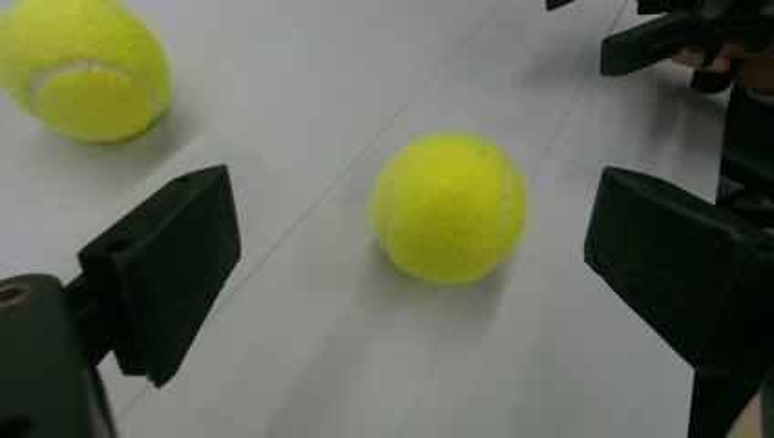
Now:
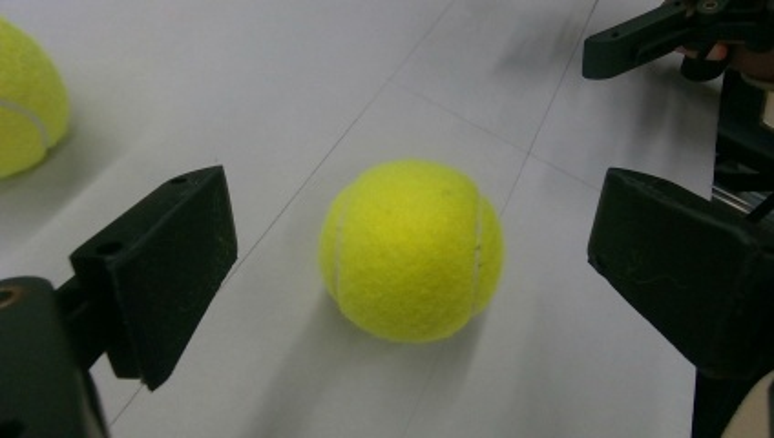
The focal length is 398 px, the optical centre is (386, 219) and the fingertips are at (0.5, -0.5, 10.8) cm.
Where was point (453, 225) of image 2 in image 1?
[486, 176]
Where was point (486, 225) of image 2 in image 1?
[512, 181]
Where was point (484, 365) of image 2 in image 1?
[506, 317]
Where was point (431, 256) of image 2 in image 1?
[468, 198]
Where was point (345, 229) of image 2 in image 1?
[399, 178]
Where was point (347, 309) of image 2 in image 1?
[395, 247]
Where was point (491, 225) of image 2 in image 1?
[517, 183]
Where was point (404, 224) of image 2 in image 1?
[447, 173]
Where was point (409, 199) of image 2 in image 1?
[451, 155]
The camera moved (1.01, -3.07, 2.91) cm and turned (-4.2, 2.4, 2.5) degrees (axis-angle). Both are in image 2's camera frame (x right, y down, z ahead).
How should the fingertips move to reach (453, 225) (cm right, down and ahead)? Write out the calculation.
Same point in image 1: (486, 176)
Lens distortion: small
With the camera's turn undone = (486, 176) rotated by (4.2, -2.4, -2.5) degrees = (467, 143)
Shift in y = 143 - 225 = -82 px
Pixels from centre = 143 - 219 = -76 px
Depth = (focal length · move down - pixels from centre · move ahead) / shift = (398 · (-3.07) - (-76) · 2.91) / (-82) = (-1221.86 - (-221.16)) / (-82) = -1000.7 / (-82) = 12.2 cm
Right of the camera = (x - centre x) · depth / focal length = (453 - 386) · 12.2 / 398 = 2.1 cm
Down from the camera = (y - centre y) · depth / focal length = (225 - 219) · 12.2 / 398 = 0.2 cm
From the fingertips = (right, down, depth) - fingertips = (2.1, 0.2, 12.2) - (0.5, -0.5, 10.8) = (1.6, 0.7, 1.4) cm
Between the fingers? maybe
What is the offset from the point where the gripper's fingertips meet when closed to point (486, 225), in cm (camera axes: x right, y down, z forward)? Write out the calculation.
Same point in image 1: (512, 181)
Lens distortion: small
With the camera's turn undone = (512, 181) rotated by (4.2, -2.4, -2.5) degrees = (493, 147)
Shift in y = 147 - 225 = -78 px
Pixels from centre = 147 - 219 = -72 px
Depth = (focal length · move down - pixels from centre · move ahead) / shift = (398 · (-3.07) - (-72) · 2.91) / (-78) = (-1221.86 - (-209.52)) / (-78) = -1012.34 / (-78) = 13.0 cm
Right of the camera = (x - centre x) · depth / focal length = (486 - 386) · 13.0 / 398 = 3.3 cm
Down from the camera = (y - centre y) · depth / focal length = (225 - 219) · 13.0 / 398 = 0.2 cm
From the fingertips = (right, down, depth) - fingertips = (3.3, 0.2, 13.0) - (0.5, -0.5, 10.8) = (2.8, 0.7, 2.2) cm
Between the fingers? no
